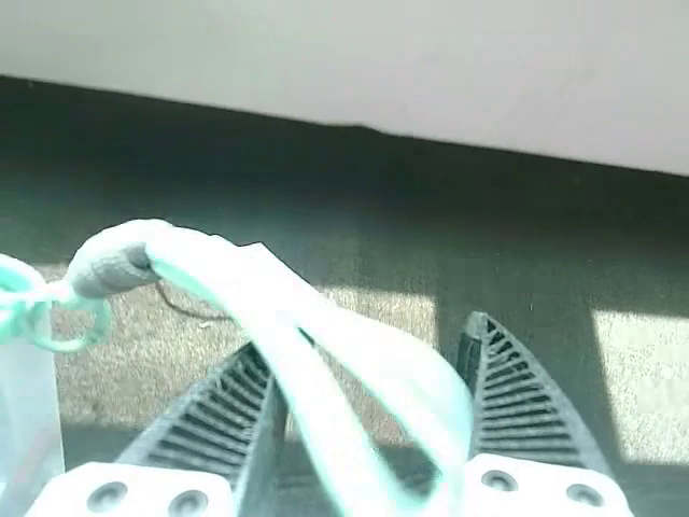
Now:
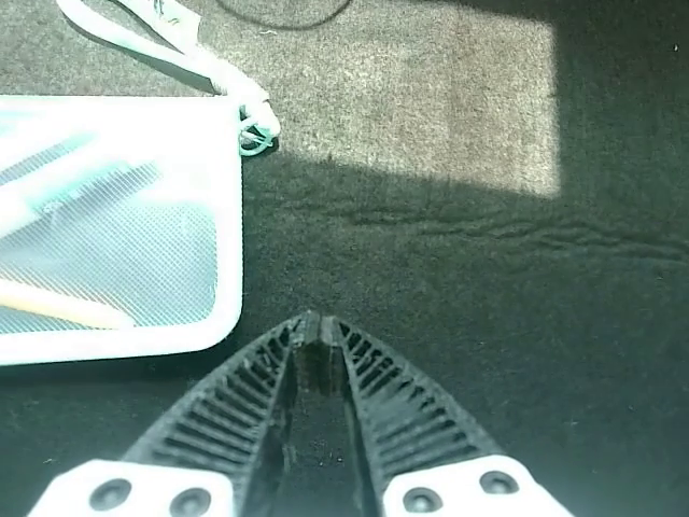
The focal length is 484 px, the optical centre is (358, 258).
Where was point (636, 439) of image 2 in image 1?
out of view
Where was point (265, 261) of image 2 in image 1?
out of view
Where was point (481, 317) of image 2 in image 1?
out of view
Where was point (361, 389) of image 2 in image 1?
on the gripper
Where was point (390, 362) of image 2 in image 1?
on the gripper
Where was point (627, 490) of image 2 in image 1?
out of view
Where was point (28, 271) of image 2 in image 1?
out of view
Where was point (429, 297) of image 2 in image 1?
out of view
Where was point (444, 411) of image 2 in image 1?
on the gripper
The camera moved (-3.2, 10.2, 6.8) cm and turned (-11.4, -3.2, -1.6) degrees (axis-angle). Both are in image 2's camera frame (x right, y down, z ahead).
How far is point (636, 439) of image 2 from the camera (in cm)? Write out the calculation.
Same point in image 1: out of view, so can't triangulate
Depth: about 25.9 cm
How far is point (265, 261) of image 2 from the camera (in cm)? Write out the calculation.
Same point in image 1: out of view, so can't triangulate
Depth: about 26.3 cm
